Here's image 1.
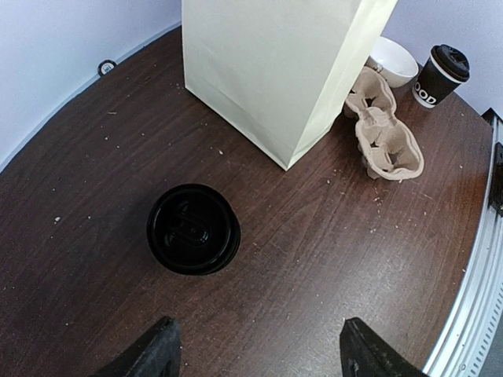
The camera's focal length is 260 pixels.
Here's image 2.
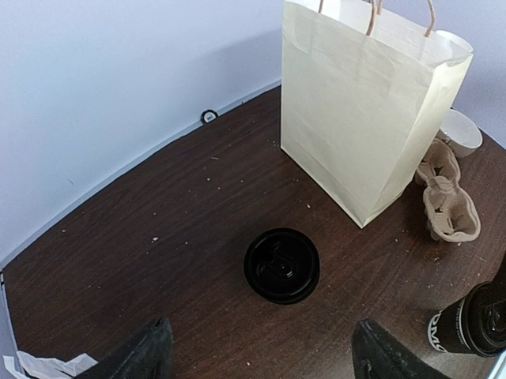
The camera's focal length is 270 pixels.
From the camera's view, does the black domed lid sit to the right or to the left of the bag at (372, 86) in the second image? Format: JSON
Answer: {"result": "left"}
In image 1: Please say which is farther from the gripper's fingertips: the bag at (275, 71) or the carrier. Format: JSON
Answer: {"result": "carrier"}
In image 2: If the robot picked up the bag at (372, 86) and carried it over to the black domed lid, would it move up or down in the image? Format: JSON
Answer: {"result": "down"}
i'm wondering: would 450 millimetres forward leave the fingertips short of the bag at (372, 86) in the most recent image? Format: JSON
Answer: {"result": false}
